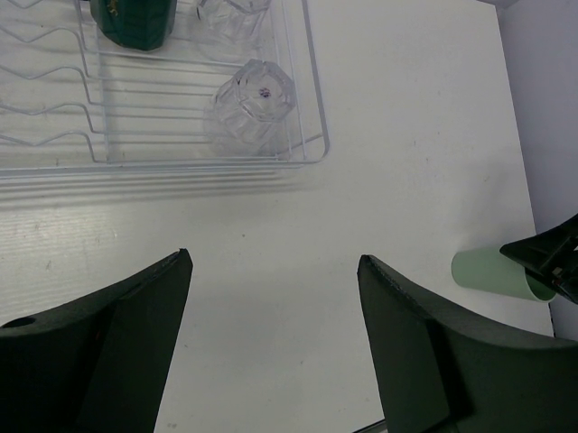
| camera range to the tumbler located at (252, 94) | 35cm |
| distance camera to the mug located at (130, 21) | 35cm |
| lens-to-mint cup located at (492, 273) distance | 51cm |
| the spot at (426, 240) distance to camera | 57cm |
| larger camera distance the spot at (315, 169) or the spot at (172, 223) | the spot at (315, 169) |
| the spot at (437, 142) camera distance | 61cm |
